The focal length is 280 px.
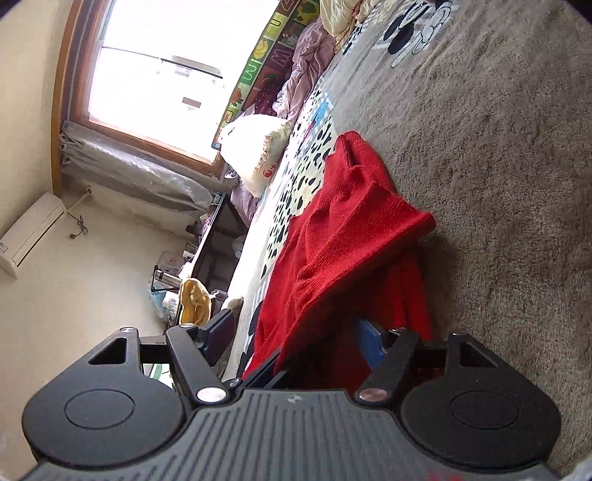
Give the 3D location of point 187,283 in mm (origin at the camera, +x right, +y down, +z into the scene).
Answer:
(-235, 75, 583)

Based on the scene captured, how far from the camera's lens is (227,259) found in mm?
2422

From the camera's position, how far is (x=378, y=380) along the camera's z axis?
0.209 ft

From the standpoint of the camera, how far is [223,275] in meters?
2.33

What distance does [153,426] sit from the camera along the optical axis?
4.2 cm

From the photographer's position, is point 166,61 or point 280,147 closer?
point 280,147

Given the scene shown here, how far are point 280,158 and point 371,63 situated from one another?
0.73 meters

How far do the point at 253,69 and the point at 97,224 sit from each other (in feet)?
6.01

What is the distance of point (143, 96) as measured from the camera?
158.4cm

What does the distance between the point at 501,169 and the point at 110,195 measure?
8.695 ft

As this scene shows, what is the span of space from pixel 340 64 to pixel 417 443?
93.6 cm

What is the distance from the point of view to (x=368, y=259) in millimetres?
128

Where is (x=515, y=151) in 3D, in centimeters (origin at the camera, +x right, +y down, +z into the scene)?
(11.3, -5.0, 10.0)

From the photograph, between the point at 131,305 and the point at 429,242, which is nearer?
the point at 429,242

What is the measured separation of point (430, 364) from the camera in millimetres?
79

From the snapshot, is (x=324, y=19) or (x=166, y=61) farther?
(x=166, y=61)

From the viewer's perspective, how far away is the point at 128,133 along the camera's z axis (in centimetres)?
171.6

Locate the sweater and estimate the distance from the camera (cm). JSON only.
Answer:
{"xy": [352, 229], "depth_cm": 15.7}
